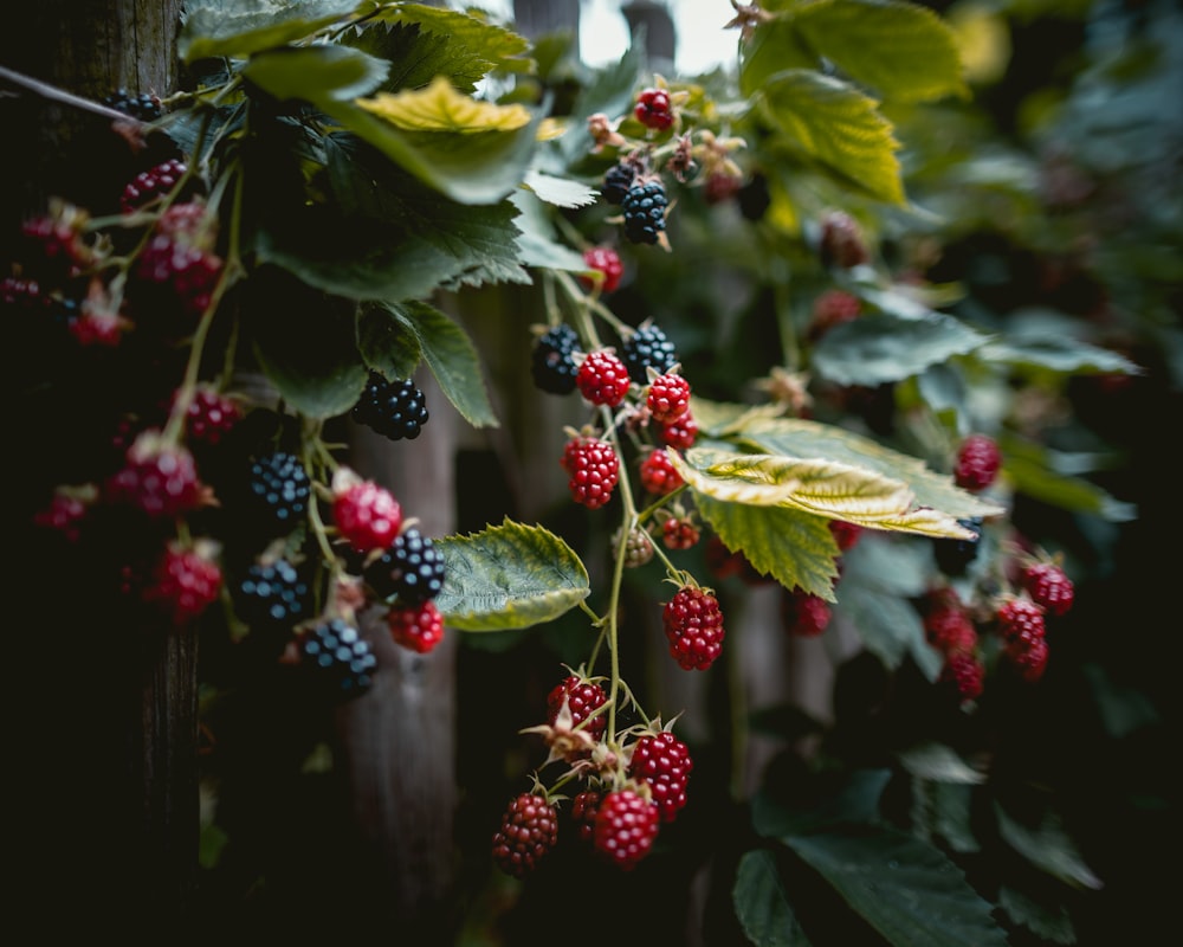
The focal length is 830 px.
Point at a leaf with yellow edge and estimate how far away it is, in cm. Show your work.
Pixel: (444, 110)
Edges: (357, 102), (530, 117)
Size in the image = √((530 - 357)² + (117 - 102)²) = 174 px
Real size ≈ 4.0 cm
Distance = focal length × real size / size in the image = 830 × 4.0 / 174 = 19.1 cm
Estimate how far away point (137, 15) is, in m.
0.220
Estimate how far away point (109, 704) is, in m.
0.207
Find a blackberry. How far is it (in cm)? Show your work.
Pixel: (338, 658)
Edges: (315, 627), (363, 693)
Size in the image = √((363 - 315)² + (693 - 627)²) = 82 px
Real size ≈ 1.9 cm
Distance = focal length × real size / size in the image = 830 × 1.9 / 82 = 19.2 cm
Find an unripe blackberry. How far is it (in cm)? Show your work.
Pixel: (525, 835)
Edges: (508, 874), (541, 796)
Size in the image = √((541 - 508)² + (874 - 796)²) = 85 px
Real size ≈ 2.2 cm
Distance = focal length × real size / size in the image = 830 × 2.2 / 85 = 21.5 cm
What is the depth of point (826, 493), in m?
0.224
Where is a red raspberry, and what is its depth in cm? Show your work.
Pixel: (156, 478)
Edges: (120, 470), (204, 491)
Size in the image = √((204 - 120)² + (491 - 470)²) = 87 px
Real size ≈ 1.8 cm
Distance = focal length × real size / size in the image = 830 × 1.8 / 87 = 17.2 cm
